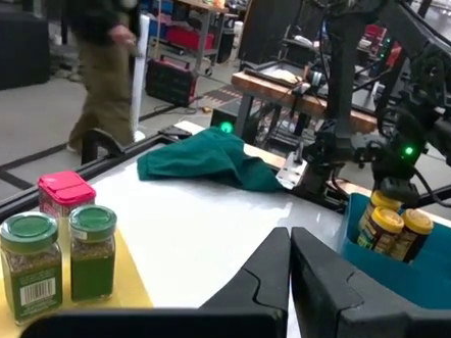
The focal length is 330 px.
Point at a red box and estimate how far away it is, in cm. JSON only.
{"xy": [67, 193], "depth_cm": 39.7}
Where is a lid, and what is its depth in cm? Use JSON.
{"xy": [29, 230], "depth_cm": 29.9}
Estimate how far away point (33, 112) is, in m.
2.669
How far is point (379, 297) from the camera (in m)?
0.062
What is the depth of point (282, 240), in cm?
9.2
